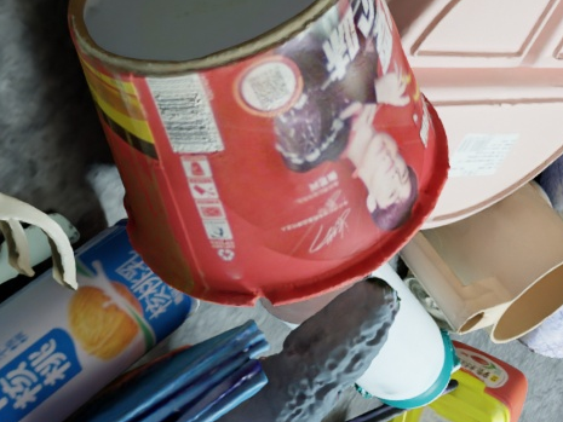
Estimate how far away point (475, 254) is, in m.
0.756
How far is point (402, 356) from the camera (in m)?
0.640
